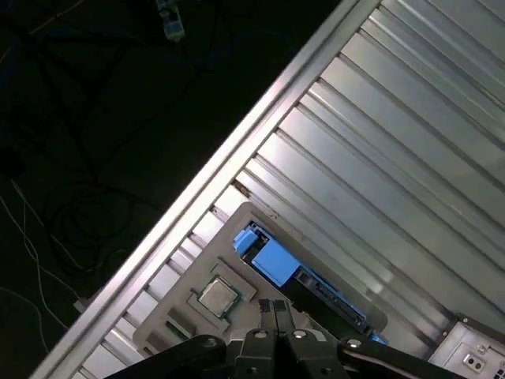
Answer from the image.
Q: Is the square silver processor chip @ [218, 298]'s width under 2.2 cm? Yes or no?
A: no
Q: Camera-to-square silver processor chip @ [218, 298] range (cm)? Number only.
A: 34.1
